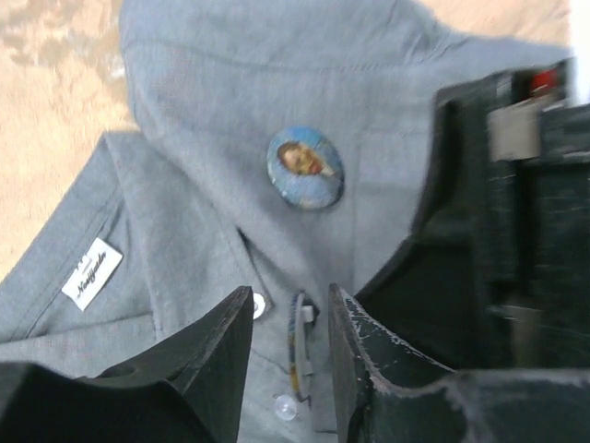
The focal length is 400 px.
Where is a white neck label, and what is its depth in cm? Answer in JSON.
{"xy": [100, 260], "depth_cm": 20.7}
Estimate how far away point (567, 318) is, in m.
0.079
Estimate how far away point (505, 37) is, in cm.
22.6
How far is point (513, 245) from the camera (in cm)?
8.9
